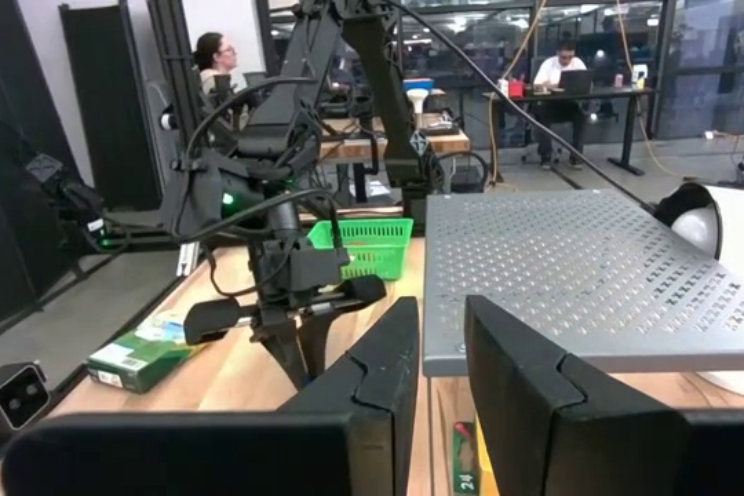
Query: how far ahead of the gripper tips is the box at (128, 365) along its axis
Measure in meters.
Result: 0.263
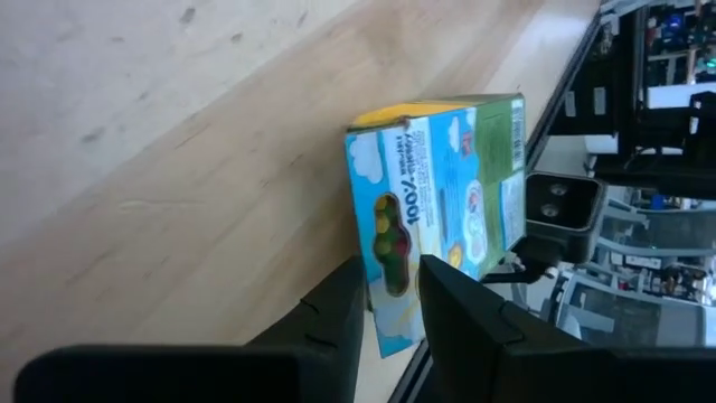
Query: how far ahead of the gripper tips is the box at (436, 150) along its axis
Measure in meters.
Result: 0.024
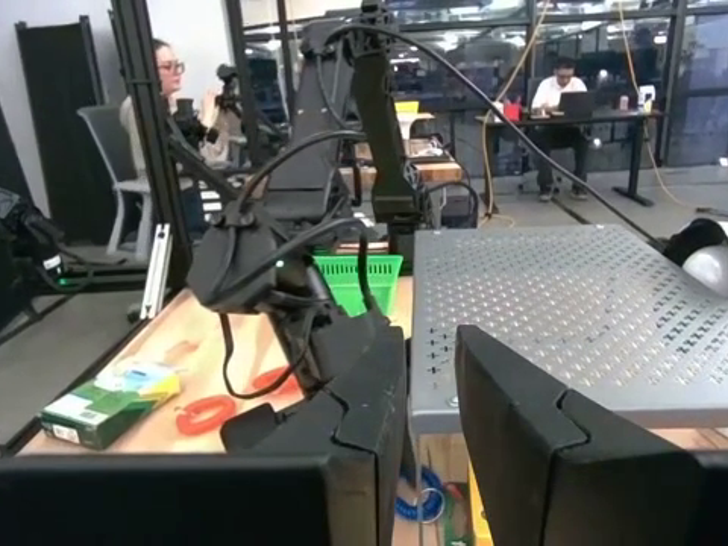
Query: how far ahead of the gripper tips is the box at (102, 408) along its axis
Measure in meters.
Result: 0.271
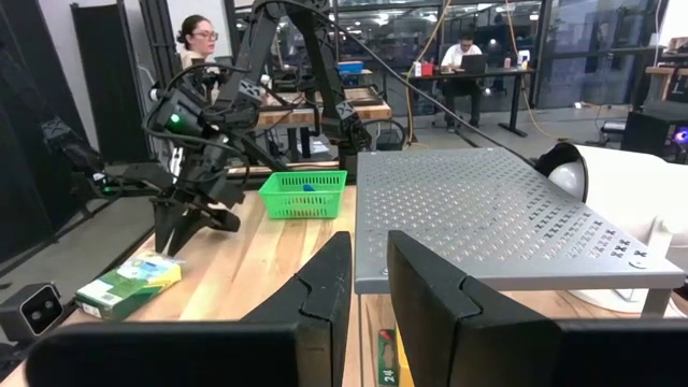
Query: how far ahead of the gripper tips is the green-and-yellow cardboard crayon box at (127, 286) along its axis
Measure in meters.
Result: 0.263
